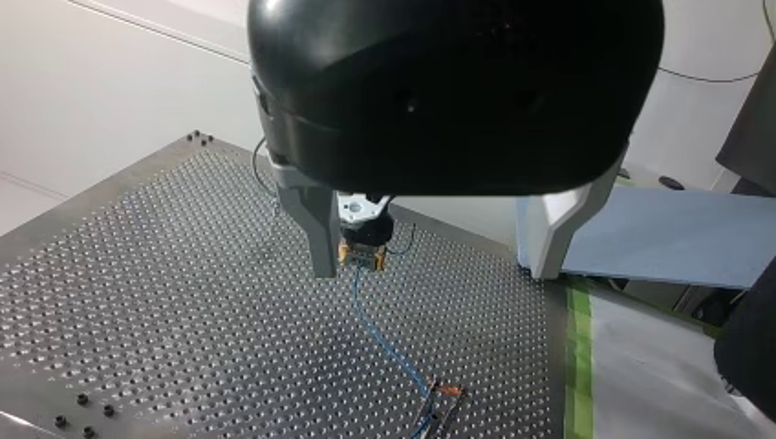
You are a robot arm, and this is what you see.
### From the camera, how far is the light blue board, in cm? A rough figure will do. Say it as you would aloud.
One hundred seventeen centimetres

